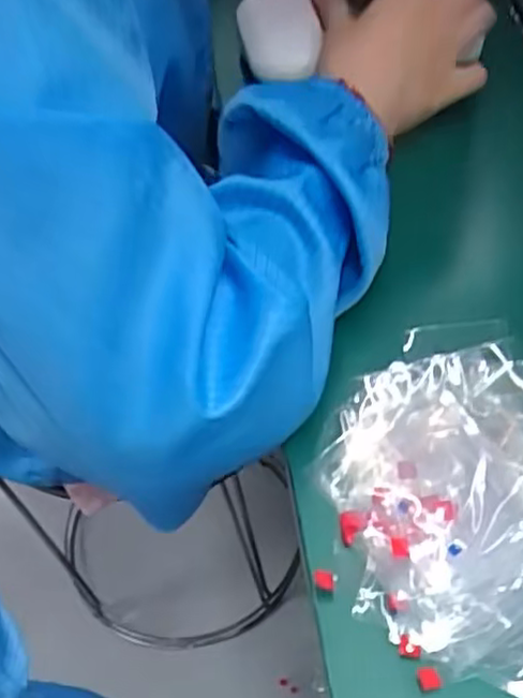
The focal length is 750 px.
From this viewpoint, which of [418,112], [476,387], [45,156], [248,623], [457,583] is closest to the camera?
[45,156]

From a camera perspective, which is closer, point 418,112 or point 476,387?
point 476,387

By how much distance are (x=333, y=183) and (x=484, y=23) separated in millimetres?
210

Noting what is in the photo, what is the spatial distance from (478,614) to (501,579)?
19 mm

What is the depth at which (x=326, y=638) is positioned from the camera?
0.321 m

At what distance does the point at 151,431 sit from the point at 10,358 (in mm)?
63

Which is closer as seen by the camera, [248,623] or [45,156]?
[45,156]

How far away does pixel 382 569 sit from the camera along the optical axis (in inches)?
12.89

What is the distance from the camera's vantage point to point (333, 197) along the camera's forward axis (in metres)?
0.392

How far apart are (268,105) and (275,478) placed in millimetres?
863

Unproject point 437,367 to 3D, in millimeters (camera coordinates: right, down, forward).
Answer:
(89, 10, 371)

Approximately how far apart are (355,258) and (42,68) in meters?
0.179

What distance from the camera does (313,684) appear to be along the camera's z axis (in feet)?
3.359

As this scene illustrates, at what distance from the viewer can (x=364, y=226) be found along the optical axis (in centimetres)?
39.2

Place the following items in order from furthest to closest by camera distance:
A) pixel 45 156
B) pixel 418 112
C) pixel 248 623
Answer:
pixel 248 623 > pixel 418 112 > pixel 45 156

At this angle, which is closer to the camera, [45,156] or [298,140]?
[45,156]

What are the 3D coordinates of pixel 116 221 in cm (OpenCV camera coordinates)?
(-5.4, -4.6, 30.8)

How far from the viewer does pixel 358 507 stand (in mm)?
352

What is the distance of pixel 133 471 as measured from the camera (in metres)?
0.340

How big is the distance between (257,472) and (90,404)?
907mm

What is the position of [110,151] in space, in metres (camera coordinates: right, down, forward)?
(-0.054, -0.069, 0.299)

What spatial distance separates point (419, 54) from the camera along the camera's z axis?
498mm

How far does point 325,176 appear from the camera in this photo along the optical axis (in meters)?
0.384
